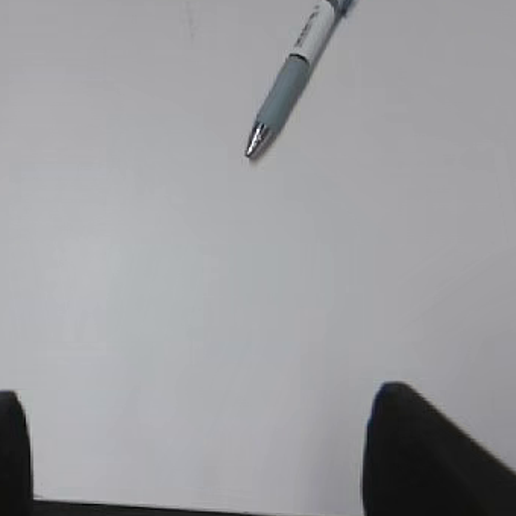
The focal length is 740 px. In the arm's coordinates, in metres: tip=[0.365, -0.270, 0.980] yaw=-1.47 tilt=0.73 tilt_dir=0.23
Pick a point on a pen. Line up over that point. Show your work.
Pen: pixel (272, 113)
Where the gripper would land: (244, 488)
Gap right in the image ≈ 0.018 m
Gap up in the image ≈ 0.167 m
Image right, in the arm's axes = (cos(yaw), sin(yaw)) = (cos(-1.47), sin(-1.47)) = (0.101, -0.995)
Image up, in the arm's axes = (-sin(yaw), cos(yaw)) = (0.995, 0.101)
Move = gap right · image right + gap up · image up = 0.018 · (0.101, -0.995) + 0.167 · (0.995, 0.101) = (0.168, -0.001) m
Target = tip + move = (0.365, -0.270) + (0.168, -0.001) = (0.533, -0.271) m
Length of the move = √(0.168² + (-0.001)²) = 0.168 m
Lined up before the move (within 0.02 m)? 0.168 ≥ 0.02, so no
